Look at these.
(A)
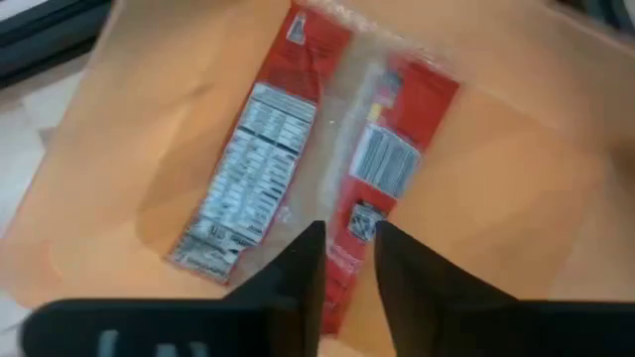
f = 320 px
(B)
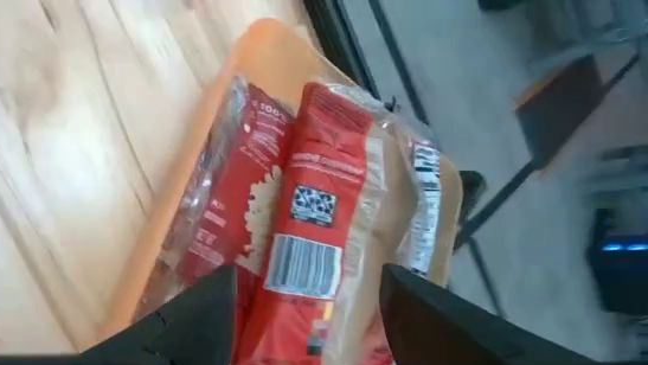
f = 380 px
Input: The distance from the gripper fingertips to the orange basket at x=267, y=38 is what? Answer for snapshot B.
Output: roughly 14.1 centimetres
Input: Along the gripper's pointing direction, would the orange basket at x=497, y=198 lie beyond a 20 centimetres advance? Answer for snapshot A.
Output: No
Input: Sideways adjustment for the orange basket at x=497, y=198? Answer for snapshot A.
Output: Something like 9.1 centimetres to the right.
